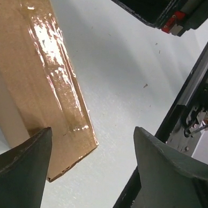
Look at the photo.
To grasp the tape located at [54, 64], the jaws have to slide left.
